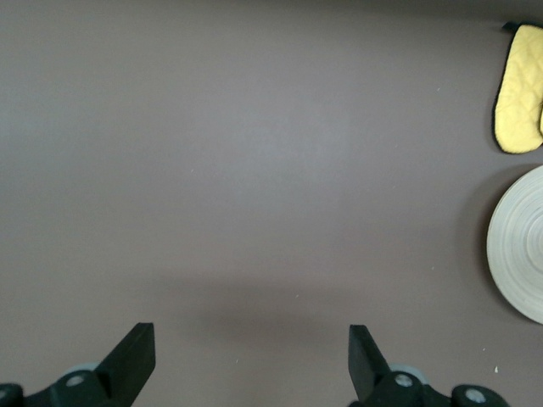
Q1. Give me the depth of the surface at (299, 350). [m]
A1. Looks like 0.604 m.

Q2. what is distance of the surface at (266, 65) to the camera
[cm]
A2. Maybe 59.0 cm.

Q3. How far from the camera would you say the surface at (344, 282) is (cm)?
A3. 60.1 cm, roughly.

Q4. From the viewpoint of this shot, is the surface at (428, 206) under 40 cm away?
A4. No

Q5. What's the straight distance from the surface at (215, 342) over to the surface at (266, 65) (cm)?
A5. About 51.2 cm apart.

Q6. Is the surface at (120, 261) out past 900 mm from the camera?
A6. No

